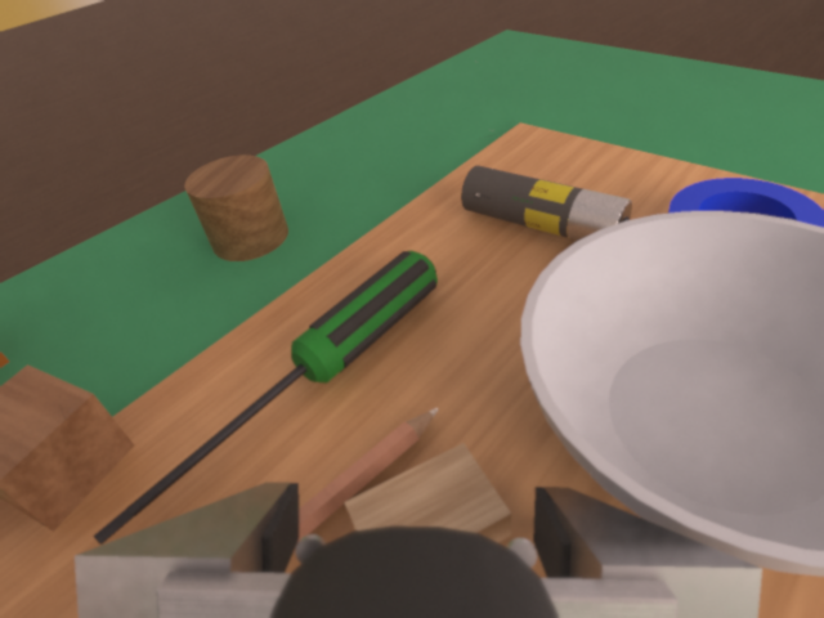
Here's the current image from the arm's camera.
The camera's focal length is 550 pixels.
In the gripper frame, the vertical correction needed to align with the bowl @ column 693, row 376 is 2.8 cm up.
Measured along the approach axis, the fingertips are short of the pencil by 1.5 cm.
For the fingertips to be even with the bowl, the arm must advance 3.5 cm.
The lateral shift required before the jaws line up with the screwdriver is 3.2 cm left.
